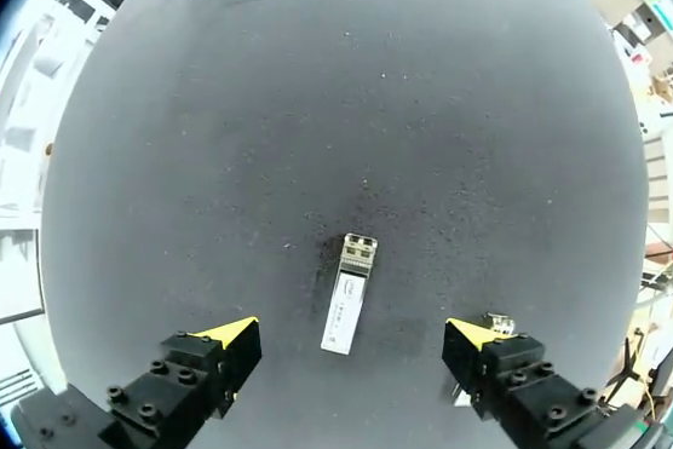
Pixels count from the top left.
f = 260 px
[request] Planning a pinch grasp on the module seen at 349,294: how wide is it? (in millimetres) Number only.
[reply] 14
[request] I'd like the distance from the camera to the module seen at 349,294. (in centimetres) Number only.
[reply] 11.3
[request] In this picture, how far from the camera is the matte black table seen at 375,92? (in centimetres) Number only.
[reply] 11.9
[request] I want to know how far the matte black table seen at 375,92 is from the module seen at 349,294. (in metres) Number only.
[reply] 0.102
